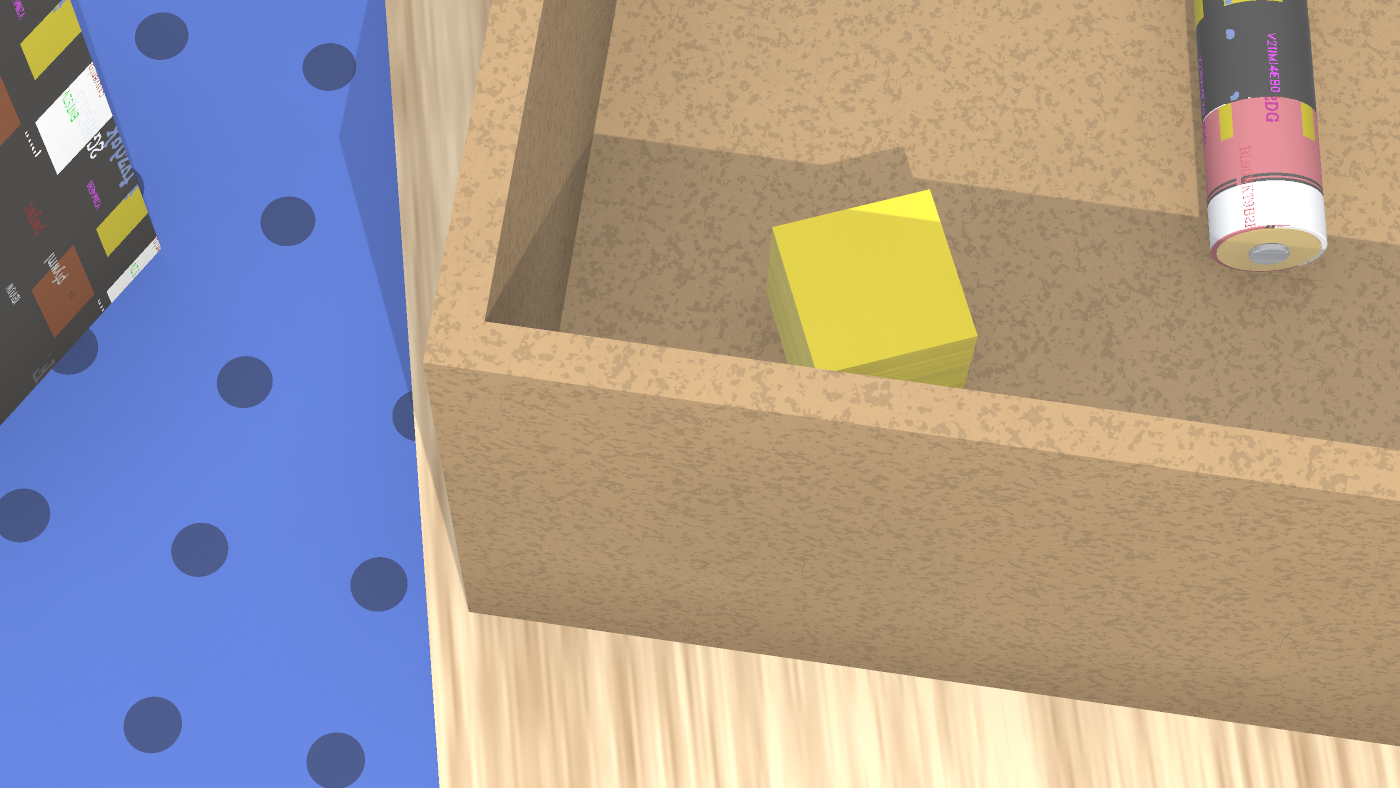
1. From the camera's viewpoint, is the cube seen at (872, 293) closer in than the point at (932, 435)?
no
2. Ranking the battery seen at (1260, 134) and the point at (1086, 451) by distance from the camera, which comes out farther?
the battery seen at (1260, 134)
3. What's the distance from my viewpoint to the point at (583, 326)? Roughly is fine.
around 56 centimetres
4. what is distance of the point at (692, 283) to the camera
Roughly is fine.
around 56 centimetres
